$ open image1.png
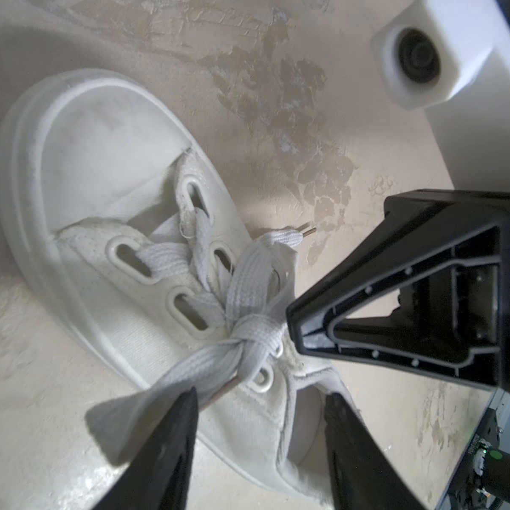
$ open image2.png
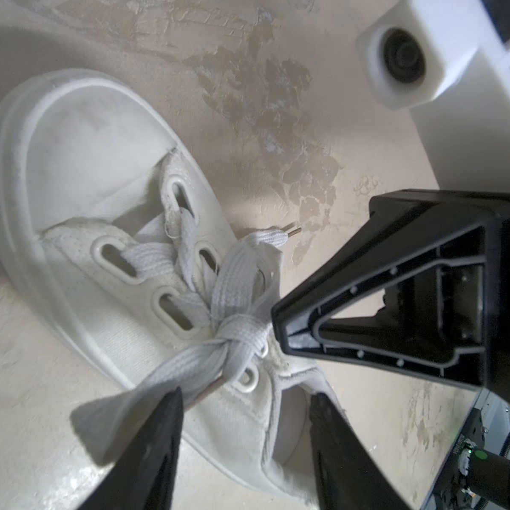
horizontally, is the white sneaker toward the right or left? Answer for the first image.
Left
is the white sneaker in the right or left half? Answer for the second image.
Left
